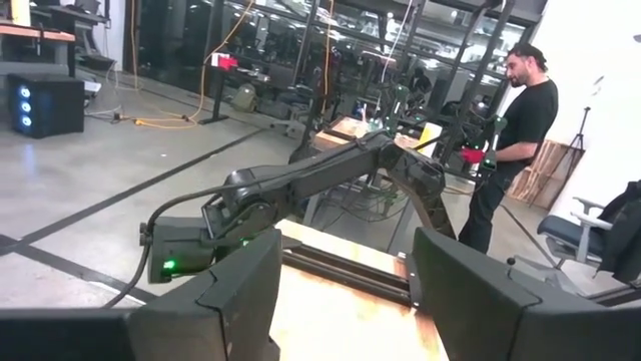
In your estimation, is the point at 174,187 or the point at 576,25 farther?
the point at 576,25

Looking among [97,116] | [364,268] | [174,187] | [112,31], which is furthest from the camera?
[112,31]

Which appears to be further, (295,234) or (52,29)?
(52,29)

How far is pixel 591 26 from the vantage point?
12.559ft

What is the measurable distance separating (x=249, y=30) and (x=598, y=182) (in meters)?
4.75

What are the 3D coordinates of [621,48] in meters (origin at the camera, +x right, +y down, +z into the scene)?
(3.491, -1.576, 3.756)

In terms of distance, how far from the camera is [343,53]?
4.33 m

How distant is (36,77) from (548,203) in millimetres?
6189

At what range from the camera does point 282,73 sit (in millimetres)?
4372

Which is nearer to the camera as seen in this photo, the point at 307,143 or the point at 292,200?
the point at 292,200

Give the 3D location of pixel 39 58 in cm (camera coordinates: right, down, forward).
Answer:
(-268.9, -118.7, 304.9)

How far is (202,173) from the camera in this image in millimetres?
3056

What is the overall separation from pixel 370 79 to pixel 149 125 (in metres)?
2.82

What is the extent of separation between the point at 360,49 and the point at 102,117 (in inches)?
129.02

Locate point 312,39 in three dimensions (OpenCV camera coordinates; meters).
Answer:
(-0.130, -1.932, 4.341)

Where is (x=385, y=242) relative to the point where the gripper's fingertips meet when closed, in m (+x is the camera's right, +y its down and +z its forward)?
(0.461, 0.422, 2.342)

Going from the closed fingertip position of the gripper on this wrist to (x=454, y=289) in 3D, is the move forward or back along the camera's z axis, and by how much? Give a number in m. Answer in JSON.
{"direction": "back", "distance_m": 0.028}

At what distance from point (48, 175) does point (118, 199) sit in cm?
58.1

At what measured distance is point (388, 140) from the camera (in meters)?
0.44

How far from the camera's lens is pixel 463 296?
0.253 feet

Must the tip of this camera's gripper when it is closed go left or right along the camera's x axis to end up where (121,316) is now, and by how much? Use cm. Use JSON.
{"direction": "left", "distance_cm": 3.2}

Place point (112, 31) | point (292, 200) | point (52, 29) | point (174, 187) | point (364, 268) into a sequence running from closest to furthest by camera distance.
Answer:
point (292, 200) < point (364, 268) < point (174, 187) < point (52, 29) < point (112, 31)

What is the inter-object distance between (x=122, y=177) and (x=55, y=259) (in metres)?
1.06

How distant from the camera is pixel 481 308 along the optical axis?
0.07 m

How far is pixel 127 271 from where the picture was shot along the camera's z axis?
1734 millimetres

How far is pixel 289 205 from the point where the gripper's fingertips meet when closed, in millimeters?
296

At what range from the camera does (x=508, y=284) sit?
6.7 centimetres
